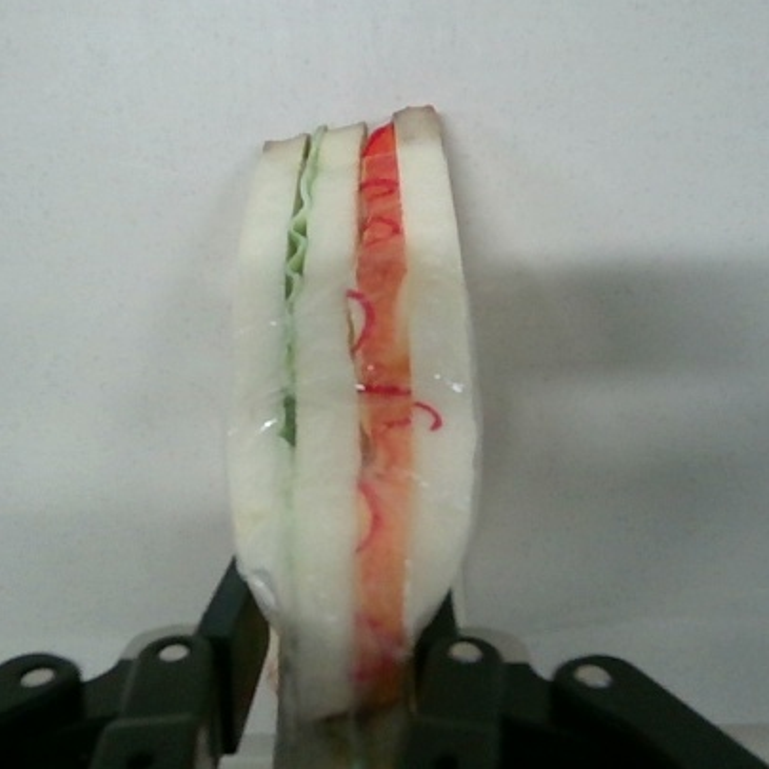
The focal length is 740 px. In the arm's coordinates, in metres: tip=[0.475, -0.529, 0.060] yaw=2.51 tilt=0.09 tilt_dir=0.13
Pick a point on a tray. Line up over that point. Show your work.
Tray: at (720, 103)
Going straight down, the gripper lands at: (342, 592)
Offset right in the picture: about 0.092 m
Offset up in the picture: about 0.106 m
Picture right, in the arm's axes = (cos(yaw), sin(yaw)) = (cos(2.51), sin(2.51)) = (-0.807, 0.590)
Picture up, in the arm's axes = (-sin(yaw), cos(yaw)) = (-0.590, -0.807)
Move = offset right * picture right + offset up * picture up = 0.092 * (-0.807, 0.590) + 0.106 * (-0.590, -0.807) = (-0.137, -0.031) m
Goal = tip + move = (0.475, -0.529) + (-0.137, -0.031) = (0.338, -0.560) m
Length of the move = sqrt((-0.137)^2 + (-0.031)^2) = 0.140 m
Lined up to begin with (within 0.02 m)? 0.140 >= 0.02, so no
